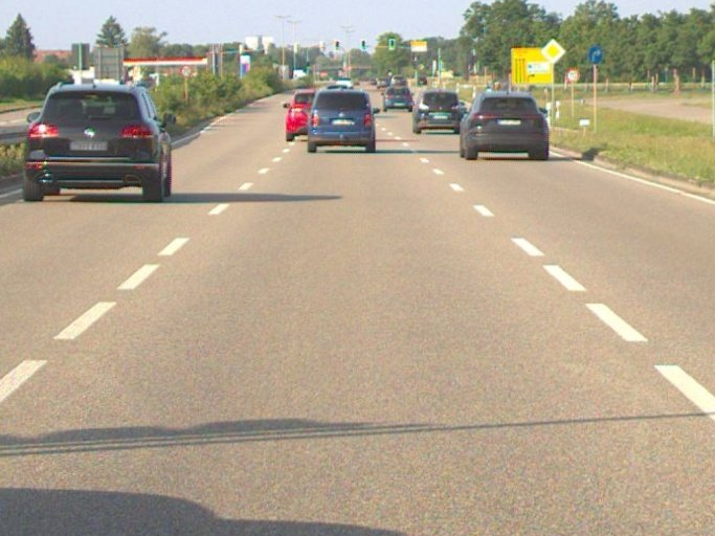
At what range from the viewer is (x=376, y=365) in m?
20.2

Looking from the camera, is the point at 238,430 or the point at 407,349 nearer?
the point at 238,430

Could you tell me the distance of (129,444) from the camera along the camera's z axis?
51.6ft

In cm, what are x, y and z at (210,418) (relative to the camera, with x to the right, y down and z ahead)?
(-69, 71, 1700)

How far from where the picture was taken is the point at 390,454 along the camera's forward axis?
1529 cm

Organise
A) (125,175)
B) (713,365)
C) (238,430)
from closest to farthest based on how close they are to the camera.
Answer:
1. (238,430)
2. (713,365)
3. (125,175)

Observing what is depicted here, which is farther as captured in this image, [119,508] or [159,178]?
[159,178]

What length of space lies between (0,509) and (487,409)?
4697 millimetres

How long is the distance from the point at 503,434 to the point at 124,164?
33241 millimetres

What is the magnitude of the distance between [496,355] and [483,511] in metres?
7.89

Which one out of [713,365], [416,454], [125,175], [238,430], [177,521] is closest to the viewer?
[177,521]

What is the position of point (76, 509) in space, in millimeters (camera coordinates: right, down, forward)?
(-1026, 874, 13172)

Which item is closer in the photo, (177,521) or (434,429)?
(177,521)

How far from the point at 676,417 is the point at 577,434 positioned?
46.8 inches

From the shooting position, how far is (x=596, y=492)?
1390 cm

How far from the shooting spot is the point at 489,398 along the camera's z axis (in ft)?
59.5

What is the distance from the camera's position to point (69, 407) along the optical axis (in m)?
17.4

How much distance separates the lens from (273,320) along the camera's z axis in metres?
24.2

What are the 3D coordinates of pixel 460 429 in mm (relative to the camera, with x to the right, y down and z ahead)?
(469, 737, 16454)

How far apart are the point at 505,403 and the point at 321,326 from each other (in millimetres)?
5980

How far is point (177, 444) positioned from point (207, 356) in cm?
537

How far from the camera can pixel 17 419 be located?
55.0 ft

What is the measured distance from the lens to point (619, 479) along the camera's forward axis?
14382 mm
